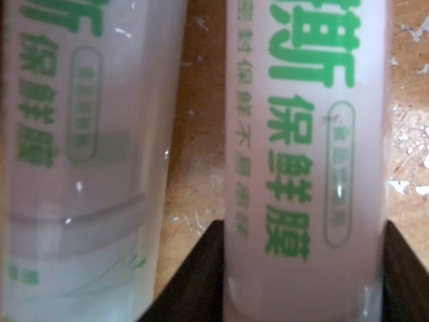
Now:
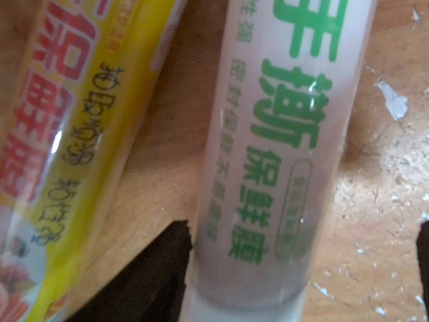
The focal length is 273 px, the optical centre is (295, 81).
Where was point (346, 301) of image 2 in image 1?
hidden
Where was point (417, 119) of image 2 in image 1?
hidden
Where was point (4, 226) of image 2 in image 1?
out of view
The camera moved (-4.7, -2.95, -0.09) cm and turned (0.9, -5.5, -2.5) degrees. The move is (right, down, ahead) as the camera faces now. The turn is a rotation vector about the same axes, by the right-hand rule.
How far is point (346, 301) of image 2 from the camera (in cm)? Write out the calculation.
In image 1: hidden, so can't triangulate
Depth by eye ≈ 14.1 cm
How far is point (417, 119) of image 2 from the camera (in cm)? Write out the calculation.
In image 1: hidden, so can't triangulate
Depth by eye ≈ 12.4 cm
